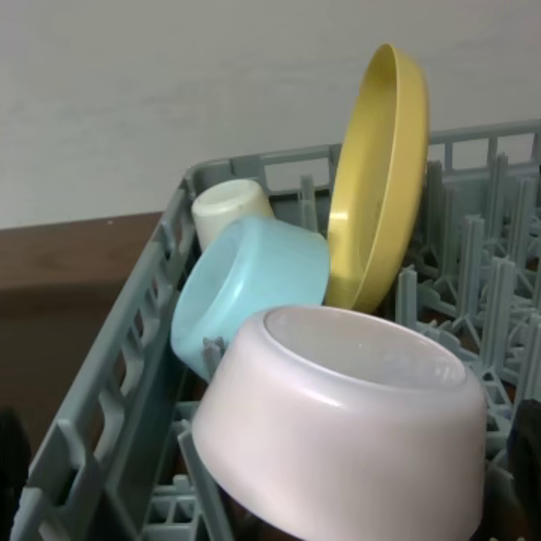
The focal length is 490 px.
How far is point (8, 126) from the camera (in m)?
0.604
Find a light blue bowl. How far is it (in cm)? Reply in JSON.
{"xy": [260, 271], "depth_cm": 26.0}
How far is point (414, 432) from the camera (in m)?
0.151
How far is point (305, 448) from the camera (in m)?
0.154
